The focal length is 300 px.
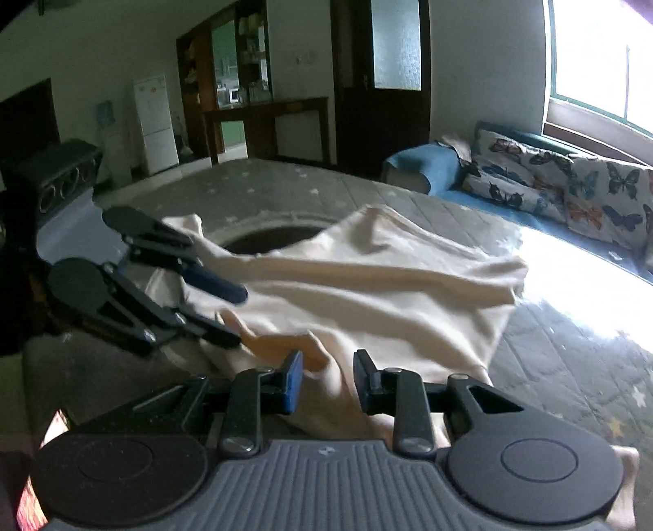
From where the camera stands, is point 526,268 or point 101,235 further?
point 526,268

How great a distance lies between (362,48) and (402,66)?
1.236 ft

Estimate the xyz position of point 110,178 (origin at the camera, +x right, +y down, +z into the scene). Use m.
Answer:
(-3.066, -1.481, 3.317)

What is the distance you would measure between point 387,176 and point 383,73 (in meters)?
1.593

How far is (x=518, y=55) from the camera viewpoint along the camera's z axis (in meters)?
1.132

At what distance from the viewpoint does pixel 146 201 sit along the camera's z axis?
2.054ft

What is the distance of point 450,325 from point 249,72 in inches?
143.07

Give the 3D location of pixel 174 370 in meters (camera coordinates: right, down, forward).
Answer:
(-0.134, 0.077, 0.237)

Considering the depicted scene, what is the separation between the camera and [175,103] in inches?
142.80

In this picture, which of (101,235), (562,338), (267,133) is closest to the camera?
(101,235)

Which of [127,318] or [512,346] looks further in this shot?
[512,346]

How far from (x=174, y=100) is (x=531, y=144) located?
15.117 ft

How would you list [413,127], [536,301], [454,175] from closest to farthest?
[536,301], [454,175], [413,127]

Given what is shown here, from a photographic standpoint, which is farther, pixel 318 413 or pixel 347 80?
pixel 347 80

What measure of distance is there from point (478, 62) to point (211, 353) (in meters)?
2.070

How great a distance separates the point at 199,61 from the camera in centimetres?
317.2

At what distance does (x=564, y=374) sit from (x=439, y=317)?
0.444ft

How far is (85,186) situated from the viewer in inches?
6.71

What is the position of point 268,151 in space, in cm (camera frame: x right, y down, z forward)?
(-61.5, -138.3, 294.3)

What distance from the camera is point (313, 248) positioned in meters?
0.382

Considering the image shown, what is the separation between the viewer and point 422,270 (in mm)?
297

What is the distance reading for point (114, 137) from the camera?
10.208 ft

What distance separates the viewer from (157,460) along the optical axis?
0.046 meters
